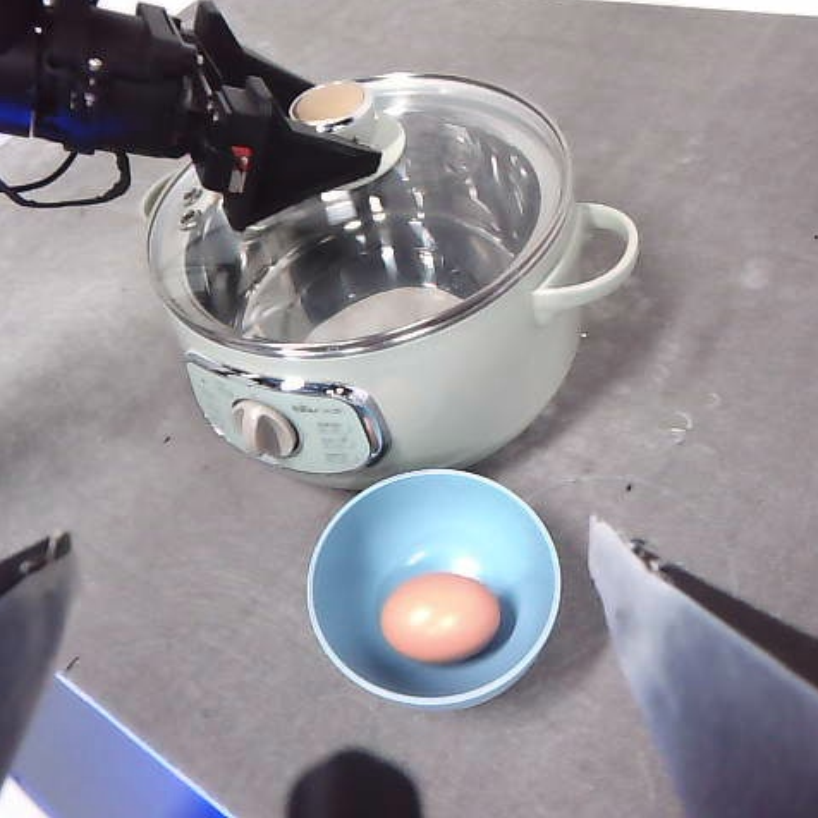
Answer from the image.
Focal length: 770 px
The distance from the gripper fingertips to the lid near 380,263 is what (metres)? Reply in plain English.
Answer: The lid near 380,263 is located 0.426 metres from the end effector's fingertips.
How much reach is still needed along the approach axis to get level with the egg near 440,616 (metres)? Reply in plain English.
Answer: The gripper's remaining advance to be level with the egg near 440,616 is 0.196 metres.
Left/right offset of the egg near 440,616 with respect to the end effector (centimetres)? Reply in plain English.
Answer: The horizontal offset in the image from the tool tip to the egg near 440,616 is 4.8 centimetres right.
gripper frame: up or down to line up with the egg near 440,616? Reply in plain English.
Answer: In the gripper's frame, pointing straight at the egg near 440,616 requires the gripper to move down.
